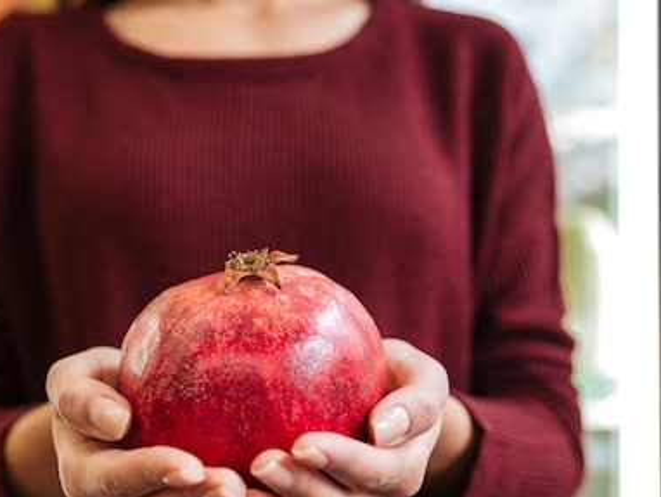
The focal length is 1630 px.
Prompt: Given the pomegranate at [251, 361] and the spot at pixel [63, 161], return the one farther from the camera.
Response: spot at pixel [63, 161]

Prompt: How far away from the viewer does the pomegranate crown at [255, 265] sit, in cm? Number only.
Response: 70.3

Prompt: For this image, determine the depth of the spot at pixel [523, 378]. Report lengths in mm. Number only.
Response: 910

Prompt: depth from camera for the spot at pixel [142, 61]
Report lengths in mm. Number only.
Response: 925

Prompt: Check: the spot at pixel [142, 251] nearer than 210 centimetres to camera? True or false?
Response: true

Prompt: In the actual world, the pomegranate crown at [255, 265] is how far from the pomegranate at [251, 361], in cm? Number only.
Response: 4.5

